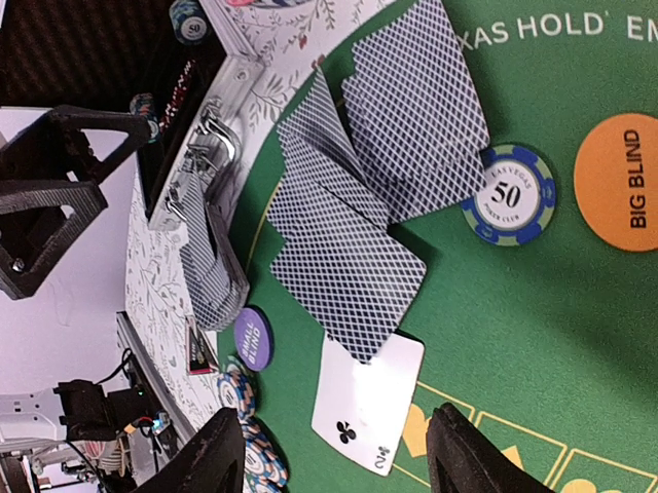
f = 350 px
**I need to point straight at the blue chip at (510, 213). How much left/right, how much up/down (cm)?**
right 6.8 centimeters / up 4.6 centimeters

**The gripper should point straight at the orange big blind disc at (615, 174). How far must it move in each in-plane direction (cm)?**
right 9.8 centimeters / up 7.0 centimeters

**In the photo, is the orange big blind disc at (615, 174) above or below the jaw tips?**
above

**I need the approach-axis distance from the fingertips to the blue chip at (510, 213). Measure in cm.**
around 5.3 centimeters

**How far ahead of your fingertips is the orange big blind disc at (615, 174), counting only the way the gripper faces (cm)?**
around 3.2 centimeters

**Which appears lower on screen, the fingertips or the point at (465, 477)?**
the point at (465, 477)

